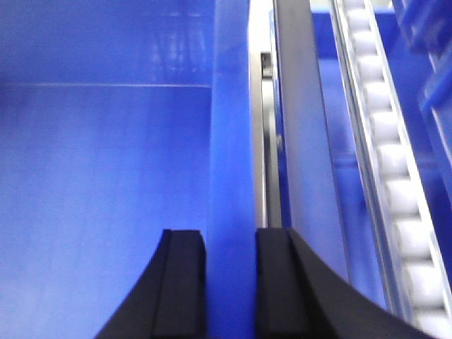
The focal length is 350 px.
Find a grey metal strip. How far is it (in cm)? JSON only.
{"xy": [296, 141], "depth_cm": 29.2}
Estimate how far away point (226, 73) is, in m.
0.163
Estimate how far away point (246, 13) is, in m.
0.209
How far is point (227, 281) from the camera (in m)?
0.101
